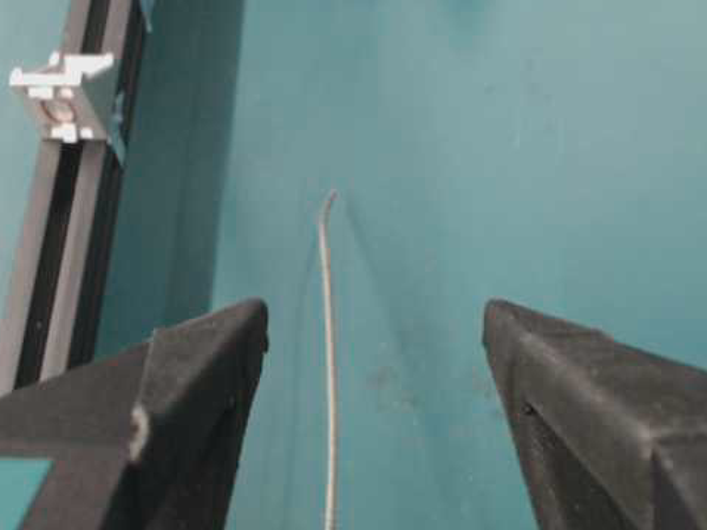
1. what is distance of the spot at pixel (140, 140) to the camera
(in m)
0.321 meters.
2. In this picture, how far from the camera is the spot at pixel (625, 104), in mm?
327 millimeters.
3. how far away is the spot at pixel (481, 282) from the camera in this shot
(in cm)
29.9 centimeters.
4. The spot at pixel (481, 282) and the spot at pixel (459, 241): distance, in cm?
1.6 centimeters.
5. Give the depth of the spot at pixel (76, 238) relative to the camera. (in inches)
10.3 inches.
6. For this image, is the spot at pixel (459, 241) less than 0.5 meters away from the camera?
Yes.
